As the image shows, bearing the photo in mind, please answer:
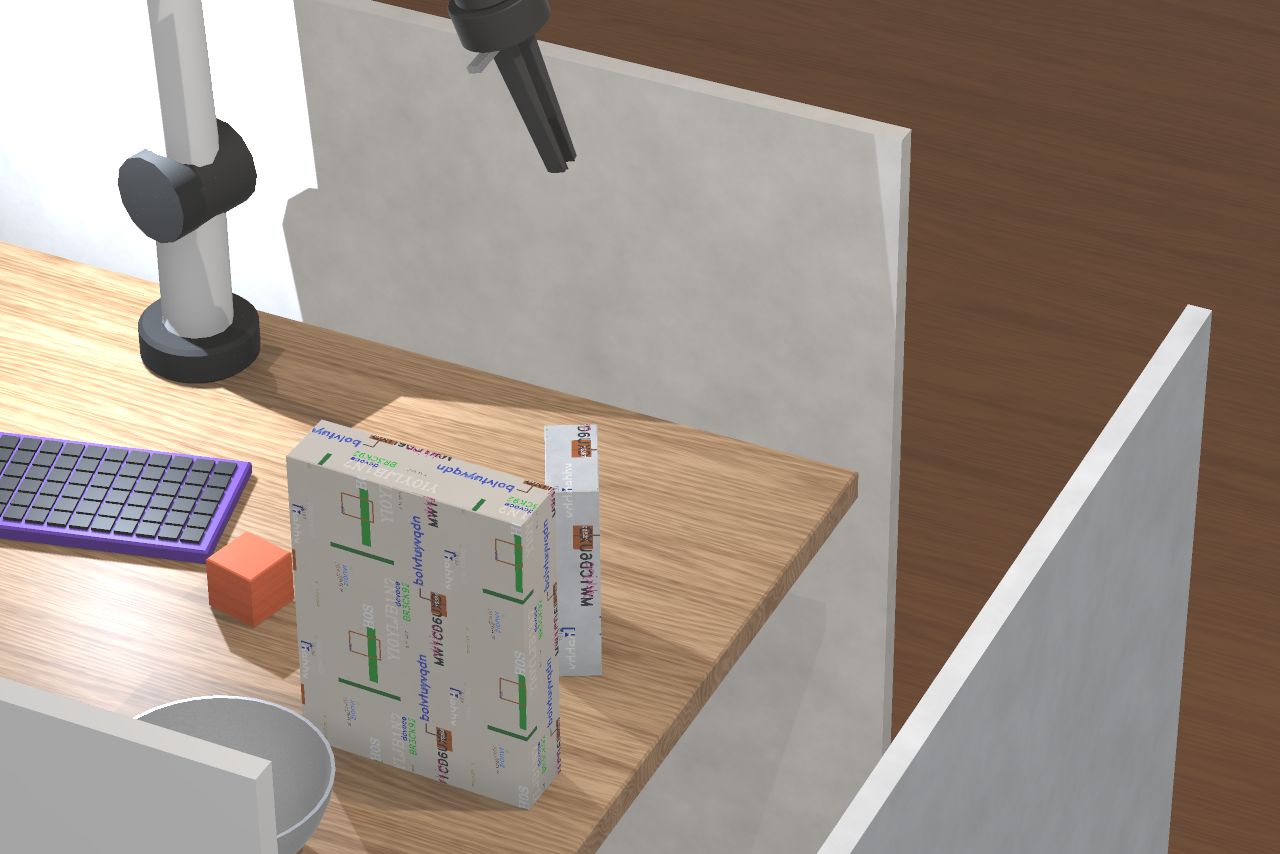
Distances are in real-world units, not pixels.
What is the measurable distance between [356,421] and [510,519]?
59.3 centimetres

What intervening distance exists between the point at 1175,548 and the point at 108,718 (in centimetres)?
109.0

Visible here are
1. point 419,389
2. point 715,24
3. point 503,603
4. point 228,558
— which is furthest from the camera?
point 715,24

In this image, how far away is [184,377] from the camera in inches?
150.08

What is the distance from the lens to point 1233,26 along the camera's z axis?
18.930 feet

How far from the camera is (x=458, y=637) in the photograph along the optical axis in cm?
328.7

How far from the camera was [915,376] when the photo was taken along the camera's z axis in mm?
5119

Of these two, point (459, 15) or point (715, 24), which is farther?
point (715, 24)

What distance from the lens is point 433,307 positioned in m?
3.888

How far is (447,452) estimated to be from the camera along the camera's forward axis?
12.250 feet

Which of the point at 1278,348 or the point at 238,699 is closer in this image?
the point at 238,699

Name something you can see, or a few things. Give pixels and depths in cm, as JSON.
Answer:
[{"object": "box", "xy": [576, 545], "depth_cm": 341.0}]

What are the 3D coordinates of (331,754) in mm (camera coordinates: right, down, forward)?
(-230, 244, 3295)

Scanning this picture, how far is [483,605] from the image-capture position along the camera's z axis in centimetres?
325.7

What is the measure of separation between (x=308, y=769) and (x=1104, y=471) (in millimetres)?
638

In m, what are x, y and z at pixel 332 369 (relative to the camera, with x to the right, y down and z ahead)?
(-0.267, -0.050, 3.836)

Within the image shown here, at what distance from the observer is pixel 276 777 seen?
3.350 meters

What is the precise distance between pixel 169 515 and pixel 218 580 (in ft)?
0.395
